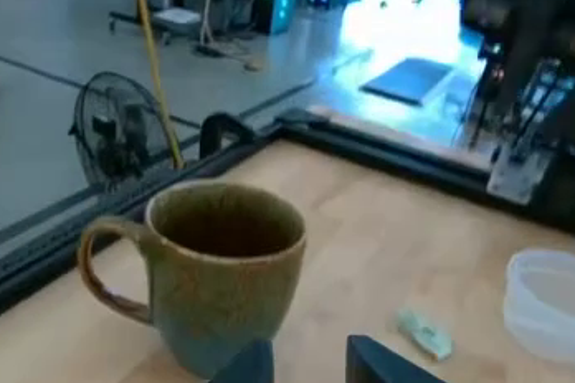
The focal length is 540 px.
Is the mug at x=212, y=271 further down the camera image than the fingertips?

No

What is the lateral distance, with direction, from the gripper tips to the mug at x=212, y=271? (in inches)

Left 1.4 in

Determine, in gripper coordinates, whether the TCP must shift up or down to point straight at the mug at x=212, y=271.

Down

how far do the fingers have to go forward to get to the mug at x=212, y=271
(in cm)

18.8 cm

